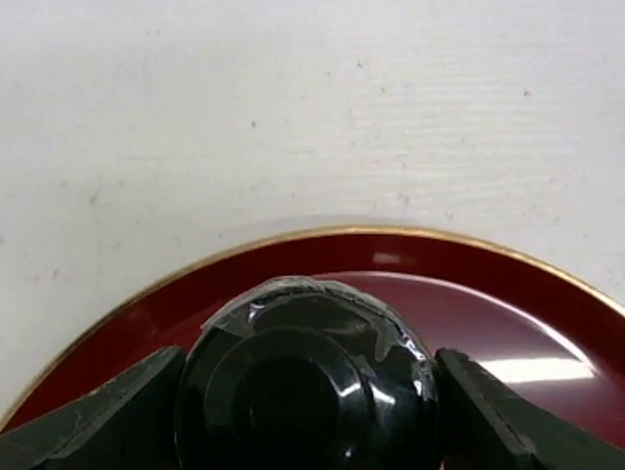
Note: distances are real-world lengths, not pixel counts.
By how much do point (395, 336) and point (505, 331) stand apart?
133 mm

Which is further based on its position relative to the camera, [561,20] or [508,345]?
[561,20]

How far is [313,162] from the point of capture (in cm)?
27.0

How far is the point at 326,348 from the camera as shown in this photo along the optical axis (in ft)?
0.359

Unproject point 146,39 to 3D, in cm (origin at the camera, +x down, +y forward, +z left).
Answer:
(-8.6, 28.8, 7.3)

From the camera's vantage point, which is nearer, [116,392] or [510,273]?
[116,392]

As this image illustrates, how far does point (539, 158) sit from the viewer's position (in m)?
0.275

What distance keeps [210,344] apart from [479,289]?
0.491 feet

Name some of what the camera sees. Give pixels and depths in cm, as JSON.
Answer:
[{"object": "black-capped bottle", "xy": [306, 417], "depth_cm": 10.6}]

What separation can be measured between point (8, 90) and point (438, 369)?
0.759 feet

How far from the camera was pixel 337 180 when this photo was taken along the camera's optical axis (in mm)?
268

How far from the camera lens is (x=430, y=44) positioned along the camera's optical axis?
11.51 inches

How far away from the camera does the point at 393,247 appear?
237 mm

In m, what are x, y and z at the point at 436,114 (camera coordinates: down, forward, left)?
(-0.053, 0.280, -0.055)

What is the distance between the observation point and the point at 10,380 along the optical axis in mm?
235

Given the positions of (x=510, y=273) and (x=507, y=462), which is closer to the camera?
(x=507, y=462)

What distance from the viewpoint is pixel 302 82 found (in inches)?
11.15

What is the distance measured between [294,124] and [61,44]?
0.358ft
